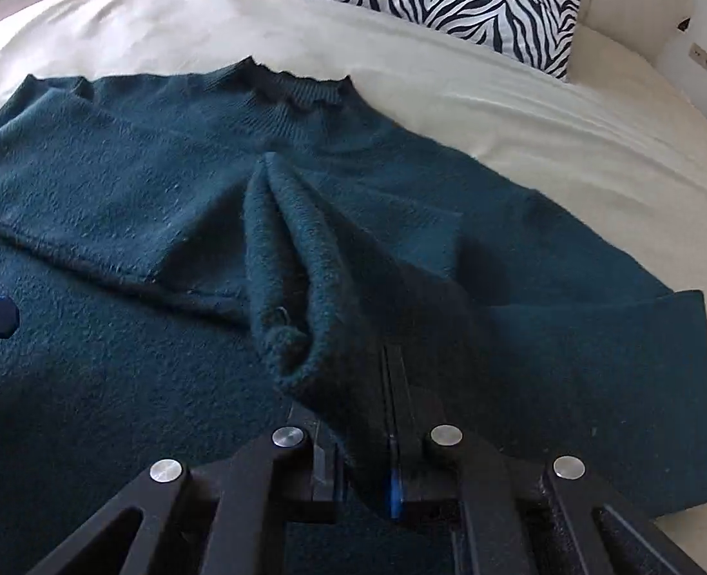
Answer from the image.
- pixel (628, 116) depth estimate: 52 centimetres
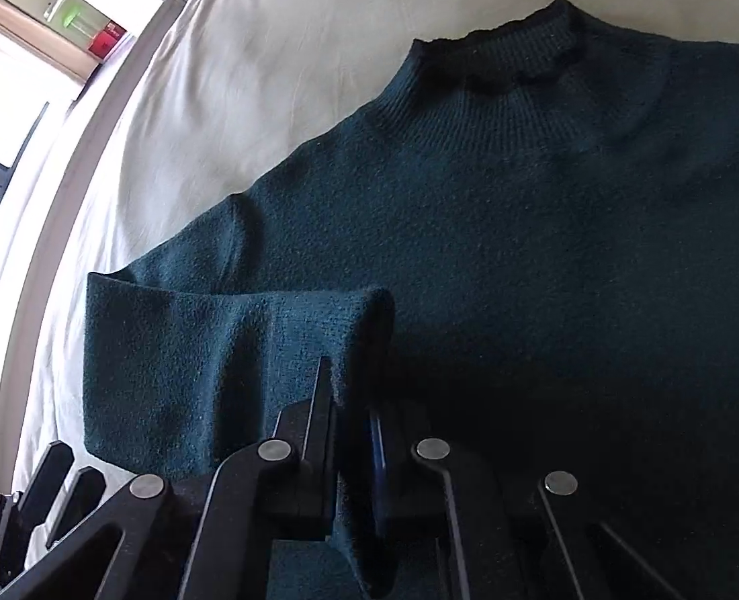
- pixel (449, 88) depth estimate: 18 centimetres
